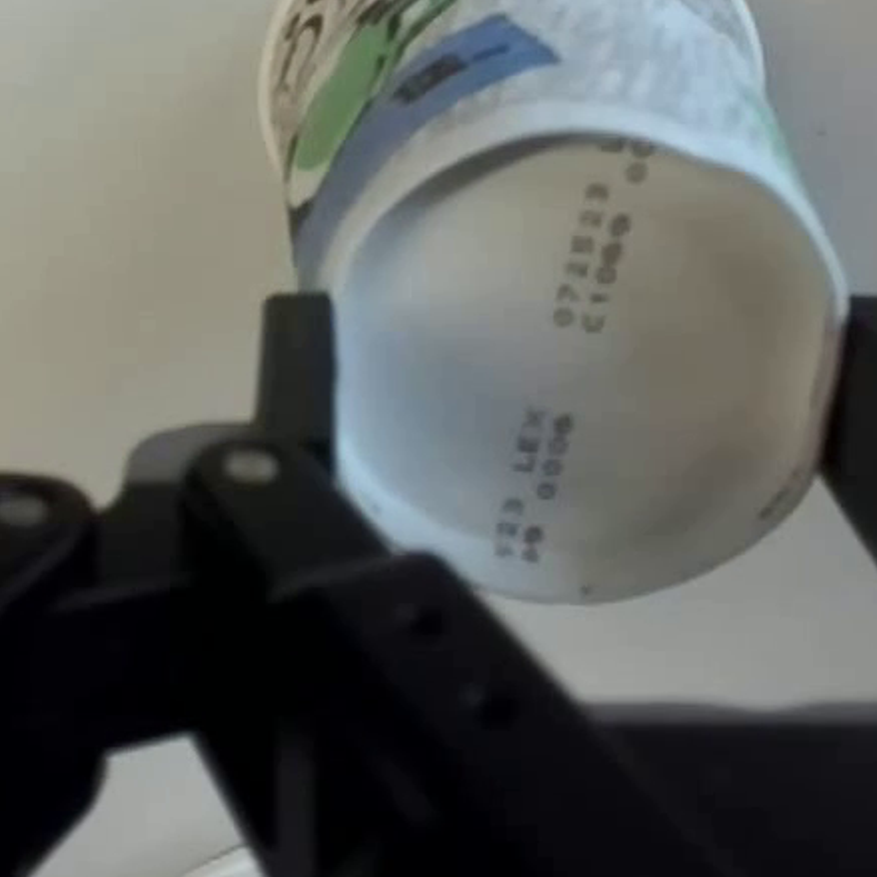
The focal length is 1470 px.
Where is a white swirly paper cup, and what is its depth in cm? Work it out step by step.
Position in the image: (560, 242)
Opposite edges: (298, 277), (791, 168)
Apparent span = sqrt((791 - 298)^2 + (277 - 168)^2) = 505 px
Real span: about 5.4 cm
Depth = focal length * real span / apparent span = 1470 * 5.4 / 505 = 15.7 cm
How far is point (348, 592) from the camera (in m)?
0.10
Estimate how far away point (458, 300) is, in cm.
15.8
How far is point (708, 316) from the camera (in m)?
0.16
